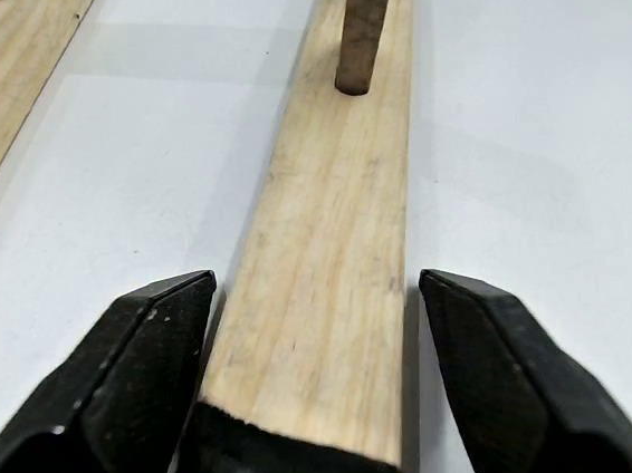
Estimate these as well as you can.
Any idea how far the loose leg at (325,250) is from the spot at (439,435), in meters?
0.055 meters.
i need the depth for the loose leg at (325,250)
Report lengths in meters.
0.086 meters.
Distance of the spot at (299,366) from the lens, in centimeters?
7.1 centimeters.
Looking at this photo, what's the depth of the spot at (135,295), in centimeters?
7.3 centimeters.
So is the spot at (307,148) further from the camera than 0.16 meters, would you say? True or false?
False.
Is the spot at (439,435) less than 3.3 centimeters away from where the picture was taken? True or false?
False.
